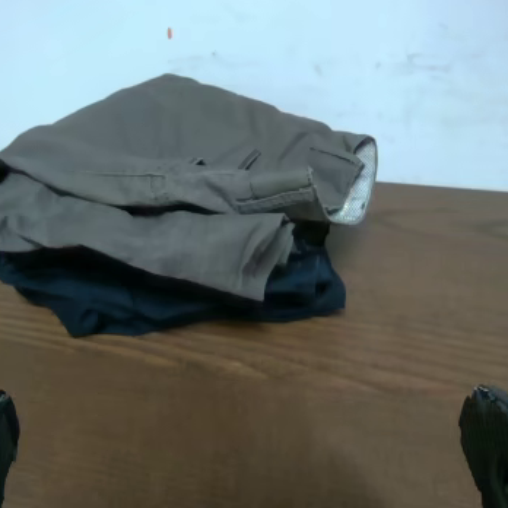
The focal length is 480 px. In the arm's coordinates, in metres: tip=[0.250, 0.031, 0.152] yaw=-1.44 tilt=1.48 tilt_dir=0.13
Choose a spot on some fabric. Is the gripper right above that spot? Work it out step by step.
Fabric: pixel (168, 178)
Where the gripper would land: below the image
Gap right in the image ≈ -0.043 m
Gap up in the image ≈ 0.205 m
Image right, in the arm's axes = (cos(yaw), sin(yaw)) = (cos(-1.44), sin(-1.44)) = (0.130, -0.991)
Image up, in the arm's axes = (-sin(yaw), cos(yaw)) = (0.991, 0.130)
Move = gap right × image right + gap up × image up = -0.043 × (0.130, -0.991) + 0.205 × (0.991, 0.130) = (0.198, 0.069) m
Target = tip + move = (0.250, 0.031) + (0.198, 0.069) = (0.448, 0.100) m
Distance to move = √(0.198² + 0.069²) = 0.210 m
Lined up (within 0.02 m)? 0.210 ≥ 0.02, so no
